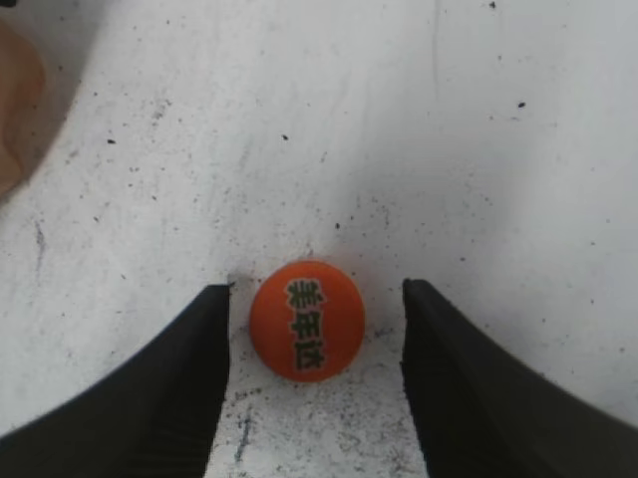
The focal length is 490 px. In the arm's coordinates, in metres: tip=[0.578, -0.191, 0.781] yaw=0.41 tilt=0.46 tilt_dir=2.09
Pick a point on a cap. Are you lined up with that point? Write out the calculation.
Cap: at (306, 320)
Spot straight below the gripper: (316, 322)
Gap right in the picture ≈ -0.002 m
Gap up in the picture ≈ 0.001 m
Picture right, in the arm's axes = (cos(yaw), sin(yaw)) = (cos(0.41), sin(0.41)) = (0.917, 0.399)
Picture up, in the arm's axes = (-sin(yaw), cos(yaw)) = (-0.399, 0.917)
Move = gap right × picture right + gap up × picture up = -0.002 × (0.917, 0.399) + 0.001 × (-0.399, 0.917) = (-0.002, 0.000) m
Target = tip + move = (0.578, -0.191) + (-0.002, 0.000) = (0.576, -0.191) m
Distance to move = √((-0.002)² + 0.000²) = 0.002 m
Lined up (within 0.02 m)? 0.002 < 0.02, so yes
